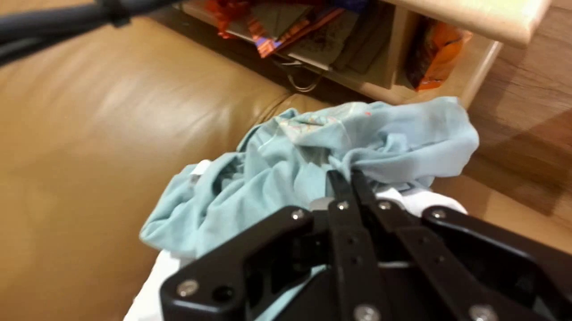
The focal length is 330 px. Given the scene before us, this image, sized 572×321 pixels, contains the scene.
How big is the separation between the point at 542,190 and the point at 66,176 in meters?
0.93

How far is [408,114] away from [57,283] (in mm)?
461

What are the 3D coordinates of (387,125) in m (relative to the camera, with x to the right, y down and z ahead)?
(0.053, -0.019, 0.176)

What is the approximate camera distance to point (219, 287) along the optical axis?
86mm

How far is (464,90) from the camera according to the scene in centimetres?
69.1

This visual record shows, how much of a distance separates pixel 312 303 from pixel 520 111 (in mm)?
932

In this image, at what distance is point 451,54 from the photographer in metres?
0.59

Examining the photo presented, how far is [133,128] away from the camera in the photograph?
0.42m

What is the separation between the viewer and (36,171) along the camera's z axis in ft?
1.39

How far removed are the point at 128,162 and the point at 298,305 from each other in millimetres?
388

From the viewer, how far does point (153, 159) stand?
0.41m

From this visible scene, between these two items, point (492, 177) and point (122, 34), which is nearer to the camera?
point (122, 34)

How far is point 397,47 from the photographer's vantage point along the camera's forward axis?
0.58 metres

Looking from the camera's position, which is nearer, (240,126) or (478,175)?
(240,126)

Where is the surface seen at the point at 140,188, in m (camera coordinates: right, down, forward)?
(-0.185, 0.034, 0.410)

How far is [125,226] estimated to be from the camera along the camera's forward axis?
16.17 inches

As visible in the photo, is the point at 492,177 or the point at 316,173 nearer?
the point at 316,173
